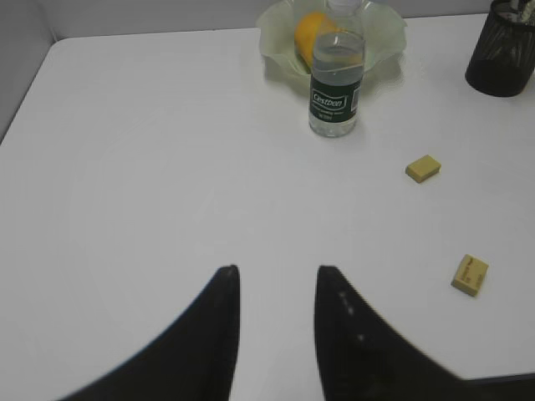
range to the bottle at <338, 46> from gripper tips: 35.9 centimetres
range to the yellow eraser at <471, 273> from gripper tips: 30.6 centimetres
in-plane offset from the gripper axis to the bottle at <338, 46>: right by 6.9 centimetres / up by 5.4 centimetres
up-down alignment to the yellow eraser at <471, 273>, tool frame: down by 13.1 centimetres
